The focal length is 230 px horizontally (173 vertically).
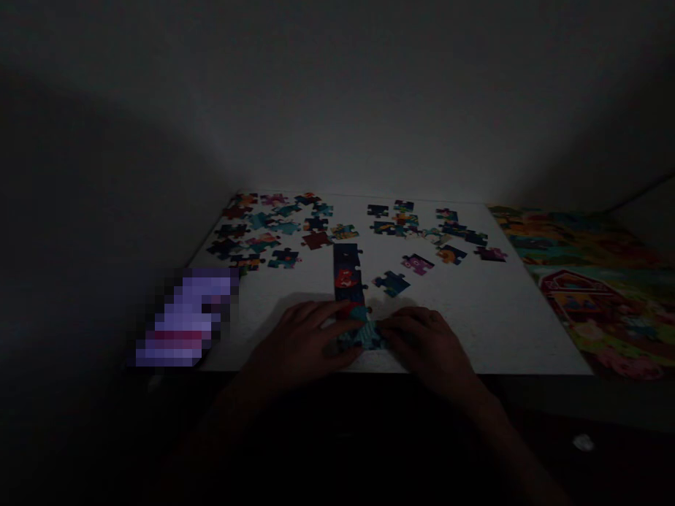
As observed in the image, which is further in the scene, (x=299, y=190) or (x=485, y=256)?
(x=299, y=190)

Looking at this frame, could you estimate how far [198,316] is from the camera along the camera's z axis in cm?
32.3

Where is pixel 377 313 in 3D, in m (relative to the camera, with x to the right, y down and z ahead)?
(0.059, 0.118, 0.328)

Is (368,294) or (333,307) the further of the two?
(368,294)

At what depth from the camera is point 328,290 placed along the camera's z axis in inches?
13.88

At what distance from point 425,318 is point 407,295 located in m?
0.071

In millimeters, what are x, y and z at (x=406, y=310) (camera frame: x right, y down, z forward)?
(93, 104, 301)

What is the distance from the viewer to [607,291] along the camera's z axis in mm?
365

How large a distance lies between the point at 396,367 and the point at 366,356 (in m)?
0.040

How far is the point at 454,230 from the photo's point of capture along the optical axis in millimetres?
460

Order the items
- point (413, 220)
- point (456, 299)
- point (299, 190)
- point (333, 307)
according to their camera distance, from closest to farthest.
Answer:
point (333, 307)
point (456, 299)
point (413, 220)
point (299, 190)

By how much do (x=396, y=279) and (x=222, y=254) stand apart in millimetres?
296

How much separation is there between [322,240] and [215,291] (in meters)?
0.201

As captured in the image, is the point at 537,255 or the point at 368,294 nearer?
the point at 368,294

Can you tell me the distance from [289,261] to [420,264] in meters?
0.229

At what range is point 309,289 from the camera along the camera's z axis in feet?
1.161

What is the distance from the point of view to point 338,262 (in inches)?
15.48

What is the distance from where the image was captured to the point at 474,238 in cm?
44.6

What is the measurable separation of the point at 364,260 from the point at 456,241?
0.201 m

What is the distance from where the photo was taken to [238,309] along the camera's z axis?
0.341 meters

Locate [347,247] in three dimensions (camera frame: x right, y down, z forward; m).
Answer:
(0.020, -0.012, 0.417)

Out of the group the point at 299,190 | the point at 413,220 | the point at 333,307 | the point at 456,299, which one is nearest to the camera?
the point at 333,307

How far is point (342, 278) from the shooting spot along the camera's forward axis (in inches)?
14.56
